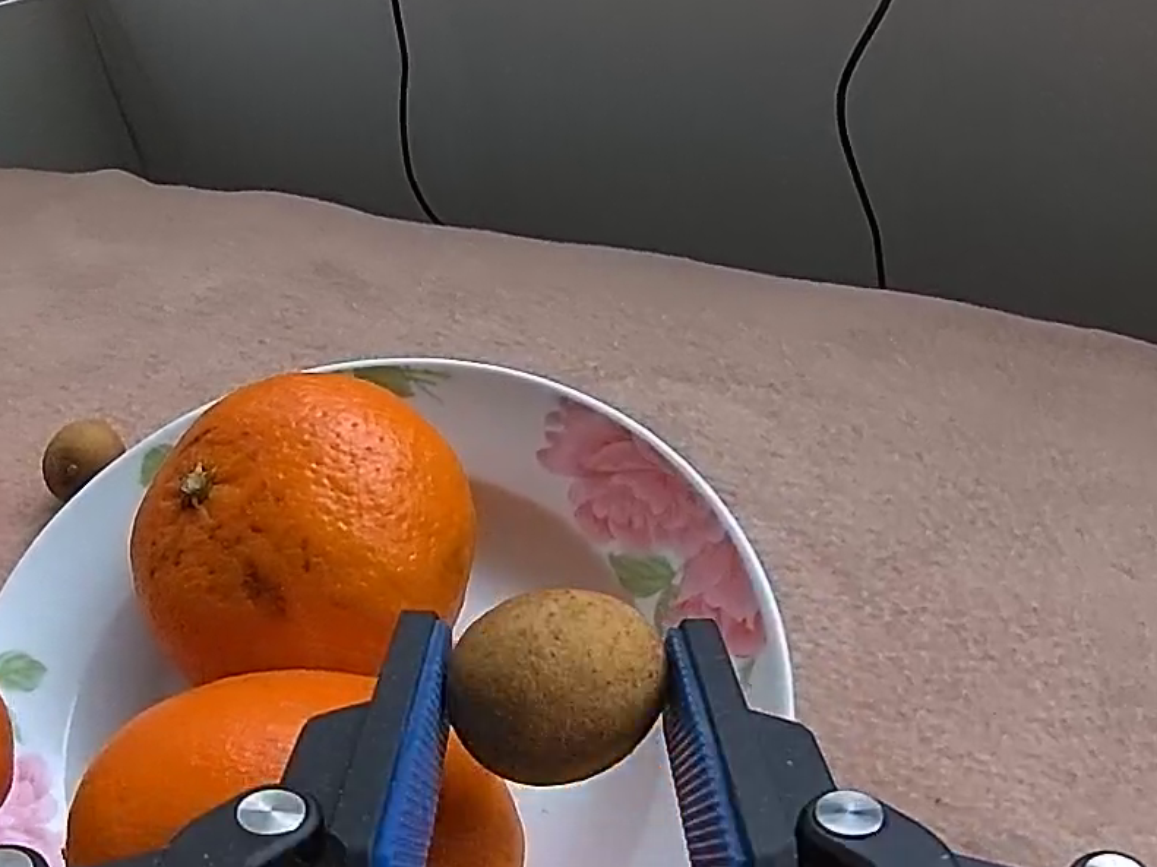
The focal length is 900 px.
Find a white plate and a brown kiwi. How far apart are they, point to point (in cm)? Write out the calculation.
White plate: at (578, 497), depth ≈ 20.1 cm
Brown kiwi: at (553, 689), depth ≈ 10.6 cm
Difference in the image plane ≈ 1.6 cm
Depth difference = 20.1 − 10.6 = 9.5 cm
Total distance = √(difference in the image plane² + depth difference²) = √(1.6² + 9.5²) = 9.6 cm
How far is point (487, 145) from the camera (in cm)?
45.2
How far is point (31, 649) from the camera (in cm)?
18.2
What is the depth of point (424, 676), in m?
0.104
